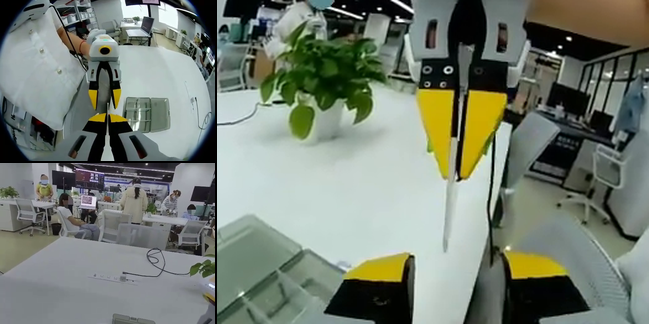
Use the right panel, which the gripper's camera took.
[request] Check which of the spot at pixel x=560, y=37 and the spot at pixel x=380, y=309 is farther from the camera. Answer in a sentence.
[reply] The spot at pixel x=560, y=37, it's more distant.
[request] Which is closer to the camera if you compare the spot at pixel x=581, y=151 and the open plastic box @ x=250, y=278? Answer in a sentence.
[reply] The closer one is the open plastic box @ x=250, y=278.
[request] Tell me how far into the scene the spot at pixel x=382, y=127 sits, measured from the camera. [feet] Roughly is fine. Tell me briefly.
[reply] 3 ft, roughly.
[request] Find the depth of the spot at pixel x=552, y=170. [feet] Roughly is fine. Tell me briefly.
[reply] Close to 9 ft.
